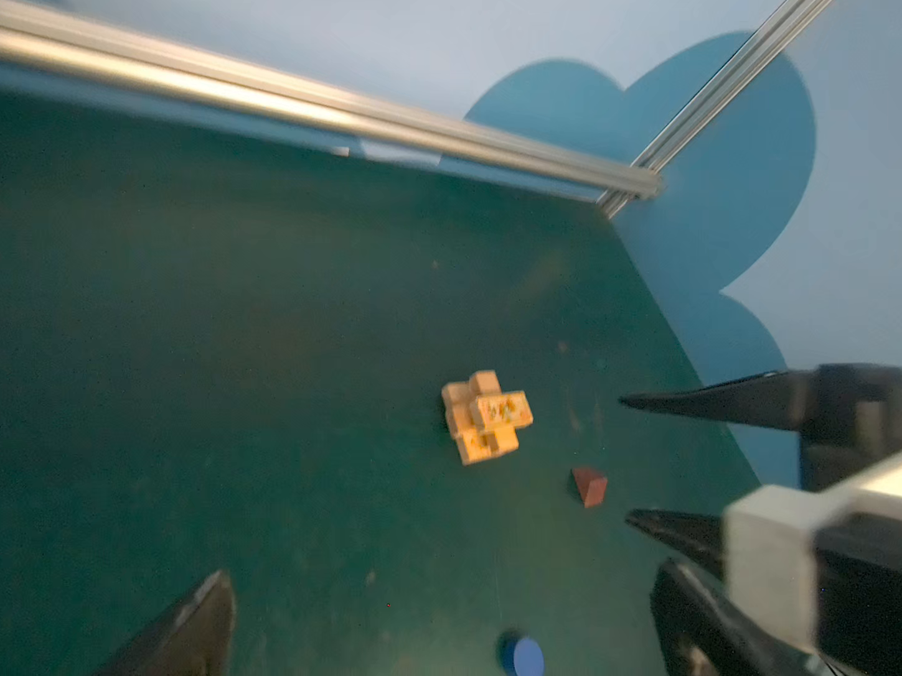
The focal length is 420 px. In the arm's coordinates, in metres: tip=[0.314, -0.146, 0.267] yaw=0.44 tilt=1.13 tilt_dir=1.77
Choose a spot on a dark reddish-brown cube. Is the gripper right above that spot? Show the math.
Dark reddish-brown cube: at (593, 484)
Going straight down, the gripper lands at: (260, 635)
Gap right in the image ≈ 0.315 m
Gap up in the image ≈ 0.132 m
Image right, in the arm's axes = (cos(yaw), sin(yaw)) = (cos(0.44), sin(0.44)) = (0.905, 0.426)
Image up, in the arm's axes = (-sin(yaw), cos(yaw)) = (-0.426, 0.905)
Move = gap right × image right + gap up × image up = 0.315 × (0.905, 0.426) + 0.132 × (-0.426, 0.905) = (0.229, 0.254) m
New position = tip + move = (0.314, -0.146) + (0.229, 0.254) = (0.543, 0.108) m
Length of the move = √(0.229² + 0.254²) = 0.342 m
Lined up (within 0.02 m)? 0.342 ≥ 0.02, so no
